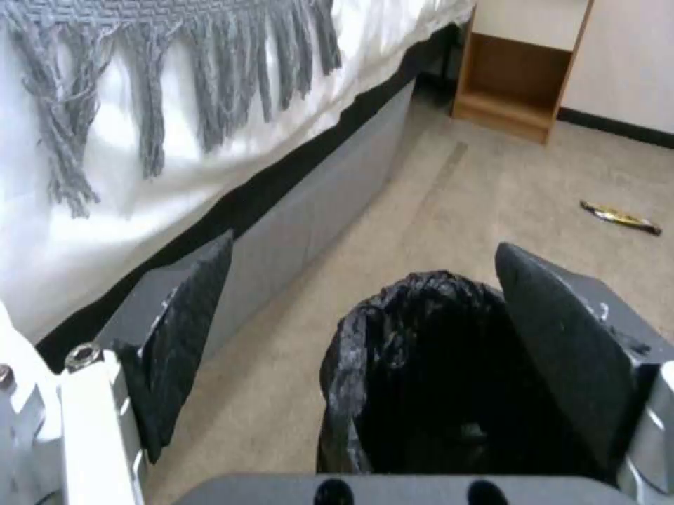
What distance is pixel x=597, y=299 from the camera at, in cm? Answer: 10 centimetres
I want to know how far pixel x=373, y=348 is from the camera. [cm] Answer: 33 centimetres
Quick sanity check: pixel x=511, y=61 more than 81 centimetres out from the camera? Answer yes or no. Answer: Yes
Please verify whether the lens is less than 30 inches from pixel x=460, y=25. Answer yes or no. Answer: No
